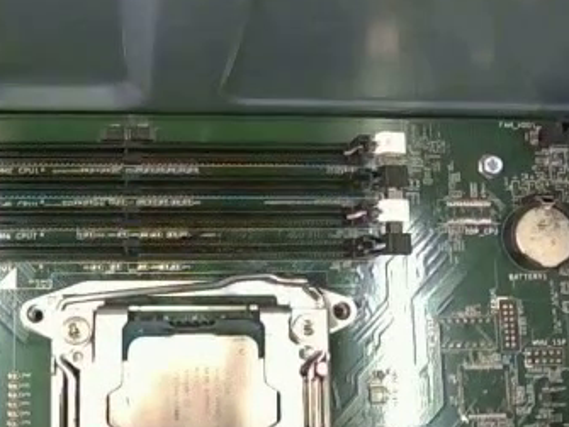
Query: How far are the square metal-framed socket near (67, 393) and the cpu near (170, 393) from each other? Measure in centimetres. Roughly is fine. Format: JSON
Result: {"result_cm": 3}
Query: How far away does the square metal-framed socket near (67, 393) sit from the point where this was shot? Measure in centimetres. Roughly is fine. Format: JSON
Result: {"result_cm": 19}
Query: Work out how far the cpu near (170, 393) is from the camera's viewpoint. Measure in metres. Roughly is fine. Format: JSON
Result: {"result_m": 0.20}
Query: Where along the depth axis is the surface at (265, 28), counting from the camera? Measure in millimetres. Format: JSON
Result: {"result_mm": 161}
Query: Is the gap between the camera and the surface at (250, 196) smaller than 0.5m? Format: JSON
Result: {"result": true}
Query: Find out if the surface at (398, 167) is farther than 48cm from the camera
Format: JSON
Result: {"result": false}
